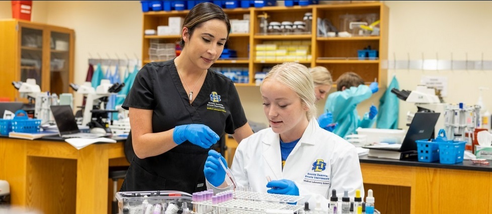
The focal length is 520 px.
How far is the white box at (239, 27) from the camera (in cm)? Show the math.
Opposite edges: (230, 26), (249, 26)
Real size ~ 21.1 cm
Size in pixels = 249 - 230 = 19 px
Depth = focal length * real size / size in pixels = 520 * 21.1 / 19 = 577.5 cm
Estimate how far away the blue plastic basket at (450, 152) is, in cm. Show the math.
Opposite edges: (438, 152), (464, 152)
Real size ~ 13.9 cm
Size in pixels = 464 - 438 = 26 px
Depth = focal length * real size / size in pixels = 520 * 13.9 / 26 = 278.0 cm
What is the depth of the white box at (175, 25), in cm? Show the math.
Opposite edges: (176, 16), (176, 35)
Real size ~ 21.9 cm
Size in pixels = 35 - 16 = 19 px
Depth = focal length * real size / size in pixels = 520 * 21.9 / 19 = 599.4 cm
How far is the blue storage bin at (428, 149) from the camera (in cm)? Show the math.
Opposite edges: (417, 151), (439, 151)
Real size ~ 12.1 cm
Size in pixels = 439 - 417 = 22 px
Depth = focal length * real size / size in pixels = 520 * 12.1 / 22 = 286.0 cm
